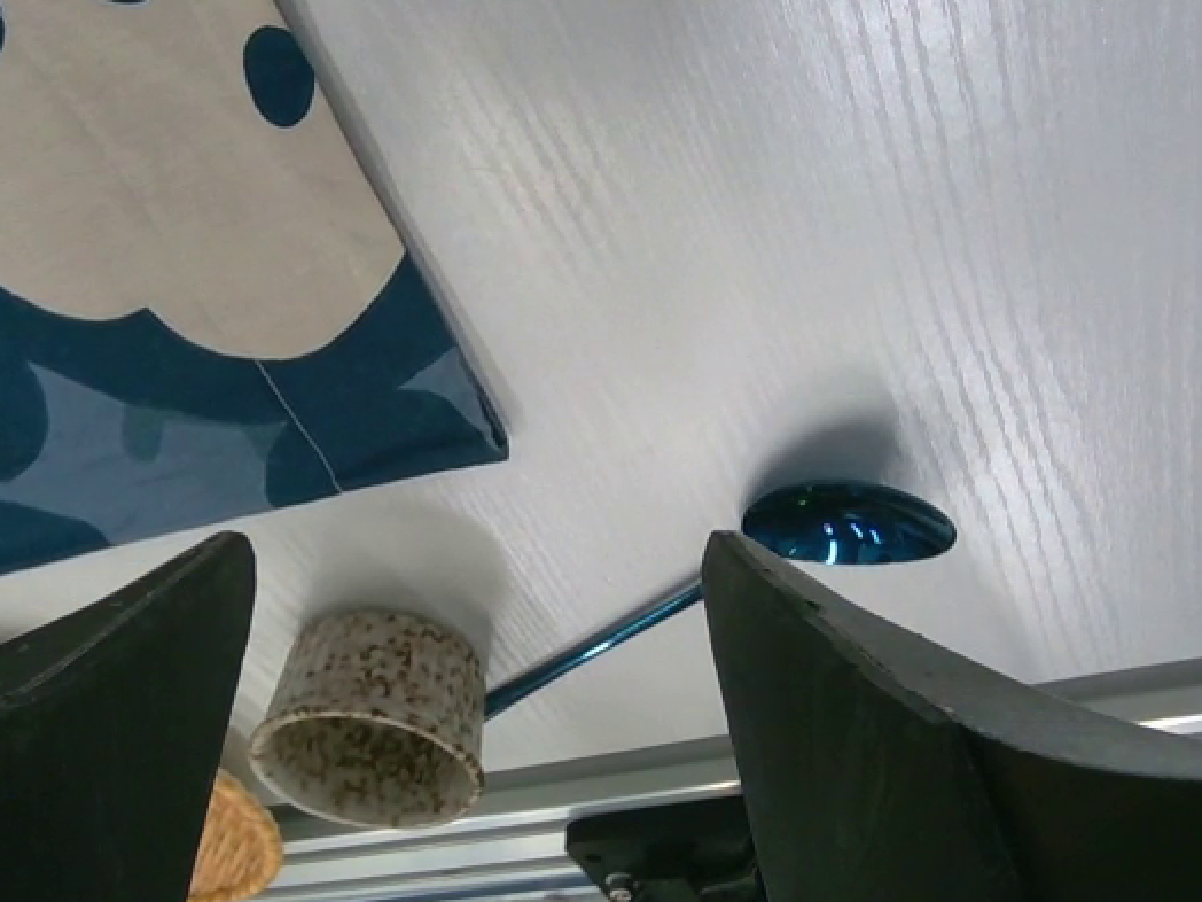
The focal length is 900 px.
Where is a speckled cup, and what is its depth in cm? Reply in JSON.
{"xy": [368, 740], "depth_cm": 30.9}
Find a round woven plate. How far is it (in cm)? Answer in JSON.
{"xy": [239, 850], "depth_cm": 36.9}
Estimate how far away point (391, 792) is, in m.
0.297
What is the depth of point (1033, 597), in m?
0.248
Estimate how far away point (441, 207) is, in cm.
18.5
